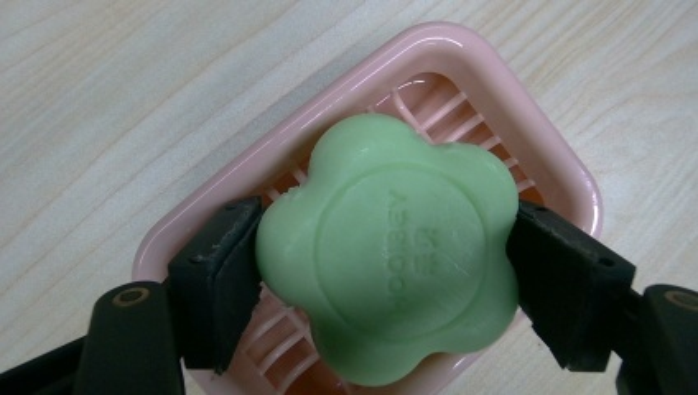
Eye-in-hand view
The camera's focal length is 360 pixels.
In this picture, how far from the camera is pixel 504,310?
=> 7.8cm.
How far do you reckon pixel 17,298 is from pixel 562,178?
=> 18.2cm.
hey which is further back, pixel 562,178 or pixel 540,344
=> Pixel 540,344.
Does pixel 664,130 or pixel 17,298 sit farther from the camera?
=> Pixel 664,130.
